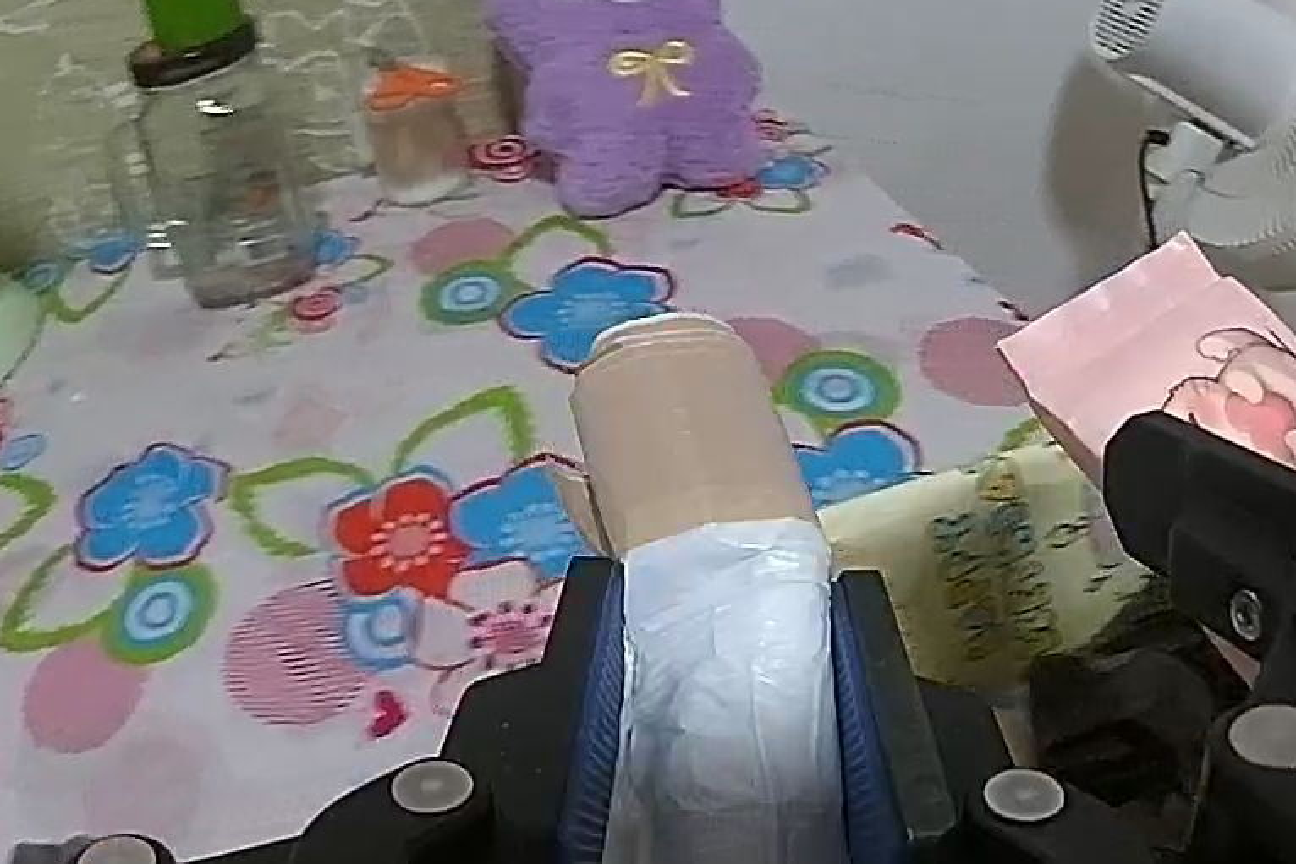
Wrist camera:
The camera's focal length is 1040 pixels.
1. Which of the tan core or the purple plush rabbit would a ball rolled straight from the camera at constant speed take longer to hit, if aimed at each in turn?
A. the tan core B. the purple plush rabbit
B
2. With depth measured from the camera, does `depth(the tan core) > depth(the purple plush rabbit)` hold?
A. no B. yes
A
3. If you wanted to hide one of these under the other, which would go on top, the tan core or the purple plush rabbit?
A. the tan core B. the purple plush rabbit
B
